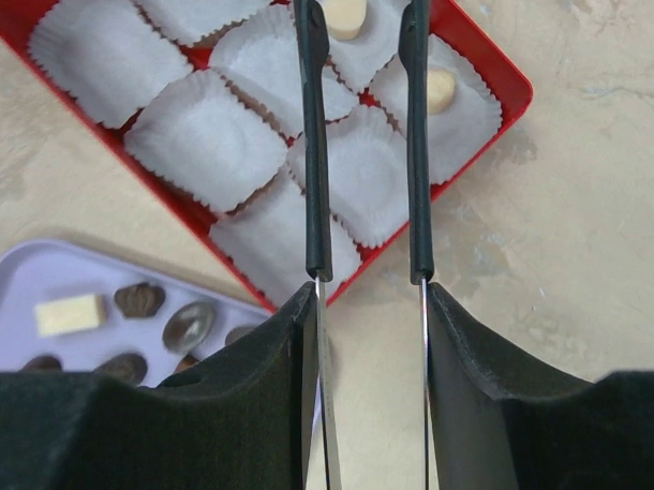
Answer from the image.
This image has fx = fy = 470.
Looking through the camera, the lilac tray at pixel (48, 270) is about 296mm away.
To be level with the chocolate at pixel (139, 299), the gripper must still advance 71mm.
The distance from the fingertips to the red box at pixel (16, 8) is 275mm.
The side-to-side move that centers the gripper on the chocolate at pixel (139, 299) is 146mm left.
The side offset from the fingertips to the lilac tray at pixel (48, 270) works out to 209mm left.
